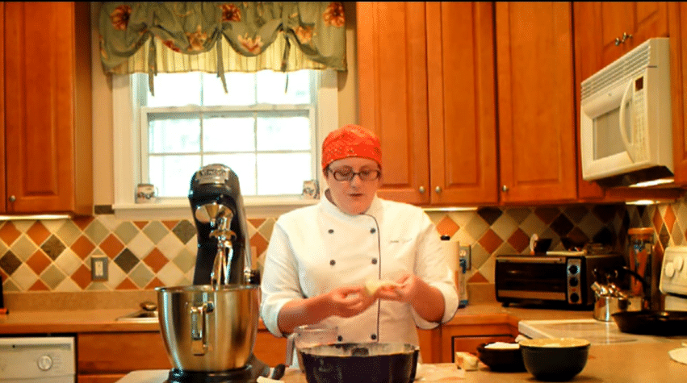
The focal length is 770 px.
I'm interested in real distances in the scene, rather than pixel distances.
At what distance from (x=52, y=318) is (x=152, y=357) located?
1.80 ft

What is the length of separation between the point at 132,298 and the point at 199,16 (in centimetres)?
144

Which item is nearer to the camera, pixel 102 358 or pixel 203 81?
pixel 102 358

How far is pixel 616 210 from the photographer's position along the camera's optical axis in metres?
3.85

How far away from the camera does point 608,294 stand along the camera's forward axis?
9.52 ft

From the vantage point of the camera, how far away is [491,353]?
170cm

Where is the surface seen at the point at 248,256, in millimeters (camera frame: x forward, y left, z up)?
(2562, 315, -216)

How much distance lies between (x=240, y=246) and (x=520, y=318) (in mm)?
1284

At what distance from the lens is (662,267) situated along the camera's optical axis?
294 cm

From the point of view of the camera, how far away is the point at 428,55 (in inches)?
141

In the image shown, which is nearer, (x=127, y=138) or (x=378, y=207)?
(x=378, y=207)

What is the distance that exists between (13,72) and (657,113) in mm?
2758

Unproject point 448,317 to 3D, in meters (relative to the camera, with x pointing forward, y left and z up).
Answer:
(2.08, -0.28, -0.34)

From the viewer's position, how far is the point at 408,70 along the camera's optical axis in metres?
3.59

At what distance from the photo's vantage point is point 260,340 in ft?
10.6

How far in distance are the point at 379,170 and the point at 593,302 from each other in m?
1.58

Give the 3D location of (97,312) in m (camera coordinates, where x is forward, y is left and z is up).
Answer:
(3.68, 1.17, -0.58)

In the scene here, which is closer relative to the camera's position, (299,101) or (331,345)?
(331,345)

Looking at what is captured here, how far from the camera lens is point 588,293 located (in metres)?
3.29

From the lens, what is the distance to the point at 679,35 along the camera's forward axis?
2.41 m

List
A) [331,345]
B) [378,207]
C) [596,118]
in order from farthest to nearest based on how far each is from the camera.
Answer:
[596,118], [378,207], [331,345]

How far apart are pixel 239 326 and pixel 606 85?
1.80 m

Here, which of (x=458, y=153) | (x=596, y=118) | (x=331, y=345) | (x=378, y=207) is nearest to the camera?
(x=331, y=345)
